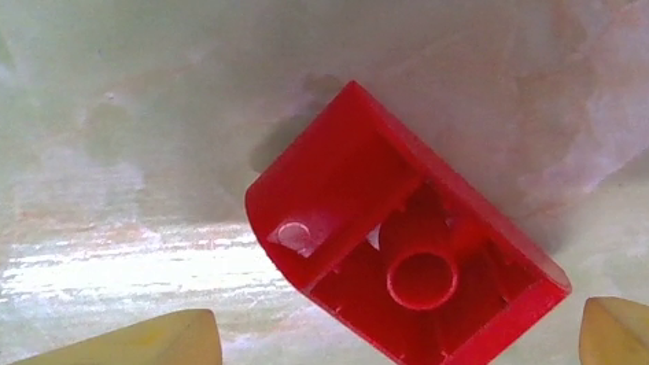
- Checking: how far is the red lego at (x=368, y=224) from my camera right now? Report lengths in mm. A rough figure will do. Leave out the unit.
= 94
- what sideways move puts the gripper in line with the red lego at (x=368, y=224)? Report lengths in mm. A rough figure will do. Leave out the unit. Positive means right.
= -5
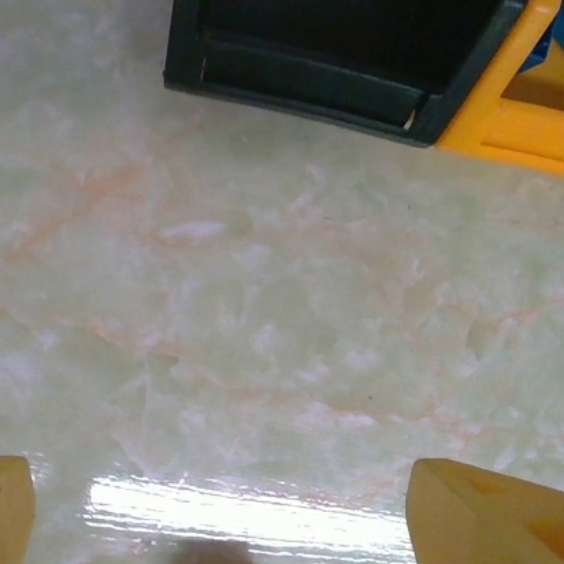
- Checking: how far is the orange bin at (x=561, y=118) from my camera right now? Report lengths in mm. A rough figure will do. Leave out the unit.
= 221
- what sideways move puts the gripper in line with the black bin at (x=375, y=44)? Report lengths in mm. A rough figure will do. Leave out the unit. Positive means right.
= +72
